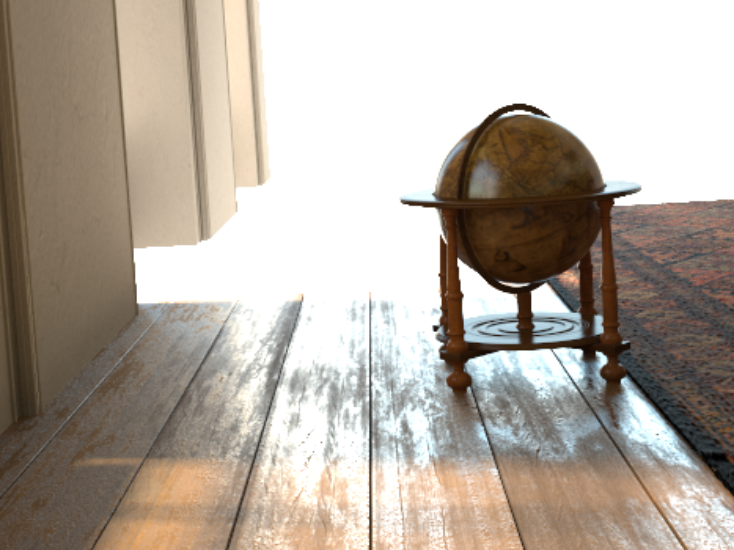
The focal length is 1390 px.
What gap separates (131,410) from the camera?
23.5ft

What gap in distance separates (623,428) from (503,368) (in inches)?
56.9

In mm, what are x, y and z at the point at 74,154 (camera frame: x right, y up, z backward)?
(-1782, 732, -8399)

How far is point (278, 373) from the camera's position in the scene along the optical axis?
25.9ft

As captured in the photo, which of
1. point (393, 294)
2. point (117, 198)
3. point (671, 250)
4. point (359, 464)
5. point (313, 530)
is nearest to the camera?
point (313, 530)

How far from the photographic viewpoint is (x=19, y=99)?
713 centimetres

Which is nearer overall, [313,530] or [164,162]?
[313,530]

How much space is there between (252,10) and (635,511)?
717 inches

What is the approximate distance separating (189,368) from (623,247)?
525 cm

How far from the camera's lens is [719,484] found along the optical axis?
5410 millimetres

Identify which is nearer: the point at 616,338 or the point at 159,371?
the point at 616,338

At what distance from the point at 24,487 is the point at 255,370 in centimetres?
232

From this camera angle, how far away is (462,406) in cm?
689

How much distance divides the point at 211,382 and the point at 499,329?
1.61 metres

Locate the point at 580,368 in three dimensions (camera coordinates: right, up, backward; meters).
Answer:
(1.15, -0.50, -7.58)

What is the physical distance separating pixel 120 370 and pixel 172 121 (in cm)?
655

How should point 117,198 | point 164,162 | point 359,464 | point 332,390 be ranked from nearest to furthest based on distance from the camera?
point 359,464 < point 332,390 < point 117,198 < point 164,162

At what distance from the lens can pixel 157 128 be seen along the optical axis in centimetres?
1440

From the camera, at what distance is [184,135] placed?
14.4m

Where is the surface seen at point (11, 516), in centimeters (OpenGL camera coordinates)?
(-140, -95, -547)

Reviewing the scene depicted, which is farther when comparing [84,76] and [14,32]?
[84,76]

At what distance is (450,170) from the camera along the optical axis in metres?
7.26

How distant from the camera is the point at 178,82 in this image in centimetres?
1432
